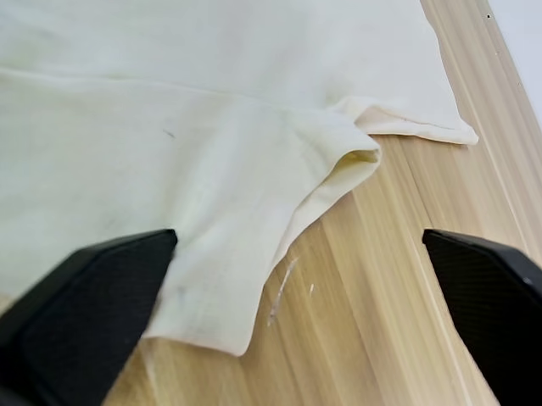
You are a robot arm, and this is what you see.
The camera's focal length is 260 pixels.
I wonder if the surface at (385, 264) is further away from the camera than the surface at (86, 196).

Yes

Could you estimate how far the surface at (438, 274) is from the camera? Report lengths in centimeters.

8.8 cm

Say whether the surface at (28, 285) sits closer to the lens than the surface at (342, 186) does.

Yes

How far from the camera would you say the surface at (165, 286) is? Report lengths in centimeters.

8.9 cm

How far away does the surface at (137, 375) sit from the point where this was shot? Report lengths in centimeters.

8.6 cm

Between the surface at (165, 286) and the surface at (342, 186), what's the distance? Report lengths in centimeters.

9.4 cm

